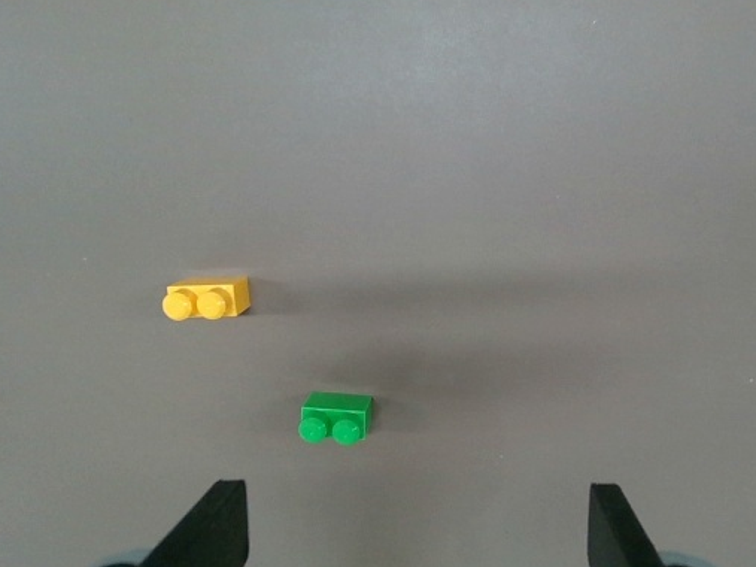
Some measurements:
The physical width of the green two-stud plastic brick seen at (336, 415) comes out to 2.6in.
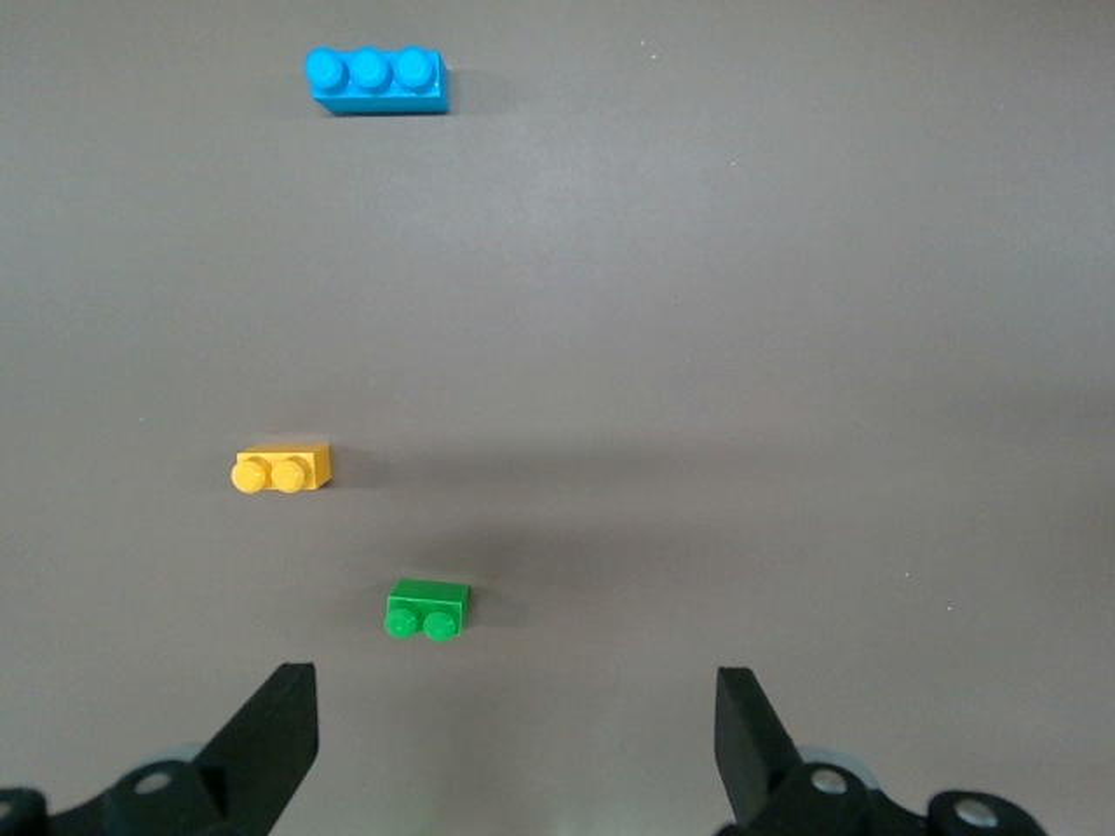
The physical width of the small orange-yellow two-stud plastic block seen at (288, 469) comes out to 1.5in.
